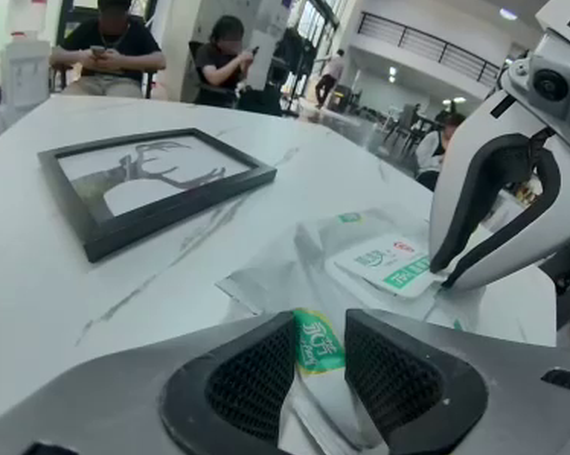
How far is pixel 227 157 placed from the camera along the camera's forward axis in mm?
278

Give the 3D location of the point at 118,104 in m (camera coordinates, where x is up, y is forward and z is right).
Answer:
(0.218, 0.351, -0.319)

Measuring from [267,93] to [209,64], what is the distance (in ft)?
1.679

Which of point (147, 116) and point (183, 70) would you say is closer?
point (147, 116)

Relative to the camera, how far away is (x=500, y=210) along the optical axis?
1357mm

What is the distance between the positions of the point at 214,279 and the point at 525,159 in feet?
0.652

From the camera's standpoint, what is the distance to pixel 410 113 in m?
3.045

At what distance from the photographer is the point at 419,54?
3.890 meters

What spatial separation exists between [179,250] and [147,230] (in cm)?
2.6

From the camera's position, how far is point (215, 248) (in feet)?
0.531

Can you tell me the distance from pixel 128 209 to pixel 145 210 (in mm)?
20

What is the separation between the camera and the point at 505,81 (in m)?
0.076

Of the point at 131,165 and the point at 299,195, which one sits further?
the point at 299,195

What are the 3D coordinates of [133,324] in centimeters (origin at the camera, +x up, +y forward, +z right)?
(-5.0, 10.4, -7.6)

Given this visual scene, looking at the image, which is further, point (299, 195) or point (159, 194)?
point (299, 195)

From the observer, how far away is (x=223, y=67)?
1491 millimetres

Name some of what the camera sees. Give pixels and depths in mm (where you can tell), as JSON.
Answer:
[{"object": "label", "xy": [387, 264]}, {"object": "table", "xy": [118, 119], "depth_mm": 295}]

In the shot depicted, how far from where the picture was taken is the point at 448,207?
4.53 inches
